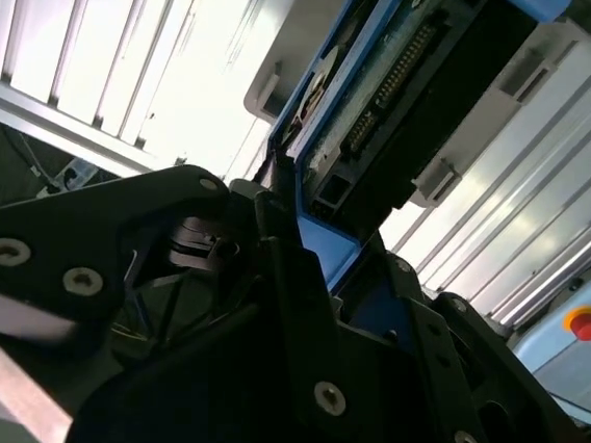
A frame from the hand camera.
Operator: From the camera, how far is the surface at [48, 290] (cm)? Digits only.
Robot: 6.1
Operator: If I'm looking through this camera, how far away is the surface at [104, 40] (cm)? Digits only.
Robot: 33.4
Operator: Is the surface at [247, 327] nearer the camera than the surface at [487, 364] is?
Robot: yes
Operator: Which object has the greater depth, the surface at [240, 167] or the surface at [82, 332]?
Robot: surface at [240, 167]
